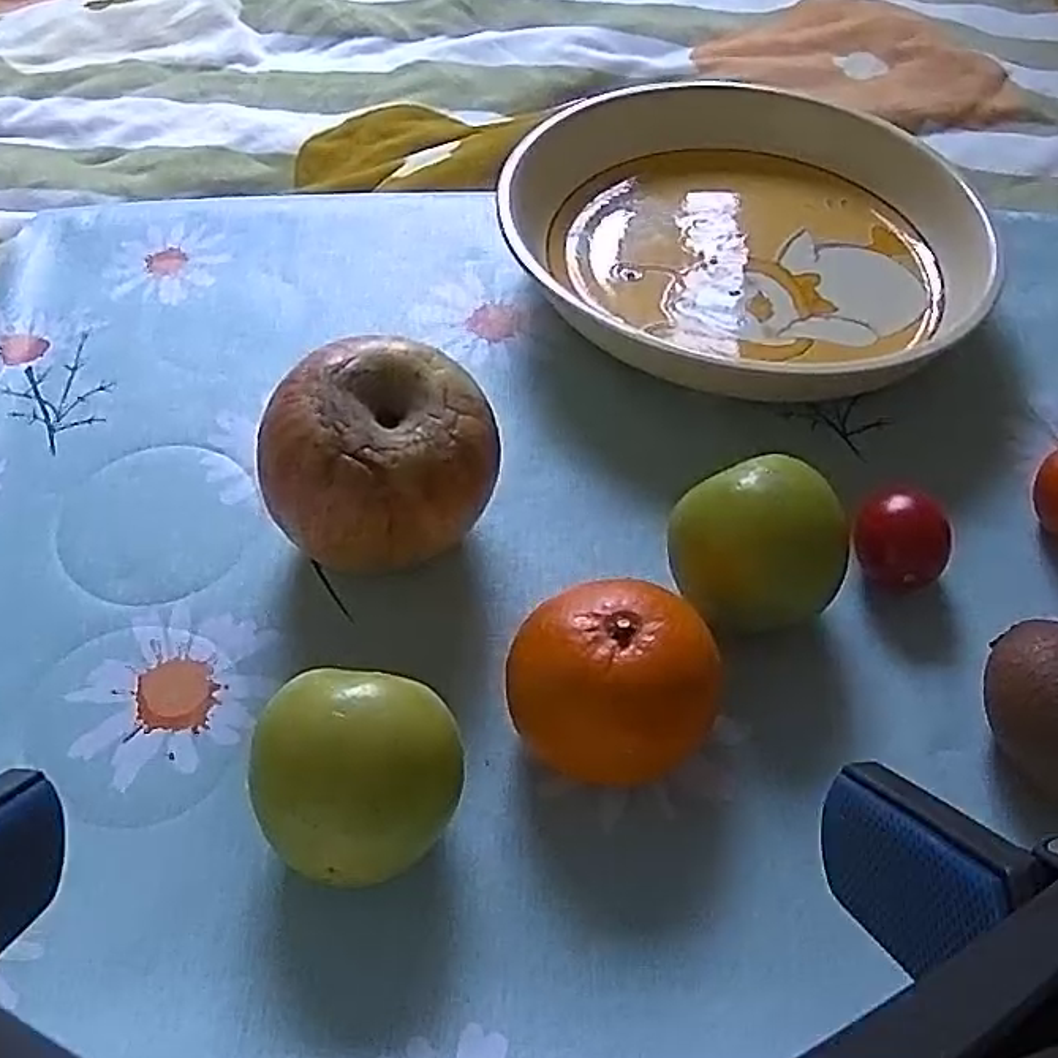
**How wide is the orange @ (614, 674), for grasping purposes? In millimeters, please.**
57 millimeters.

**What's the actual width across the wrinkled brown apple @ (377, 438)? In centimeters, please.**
7.1 centimeters.

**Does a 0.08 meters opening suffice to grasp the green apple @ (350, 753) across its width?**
Yes.

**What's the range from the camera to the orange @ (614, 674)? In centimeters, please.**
29.8 centimeters.

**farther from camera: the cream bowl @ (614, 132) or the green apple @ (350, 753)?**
The cream bowl.

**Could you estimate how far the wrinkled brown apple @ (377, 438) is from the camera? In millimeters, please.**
335 millimeters.

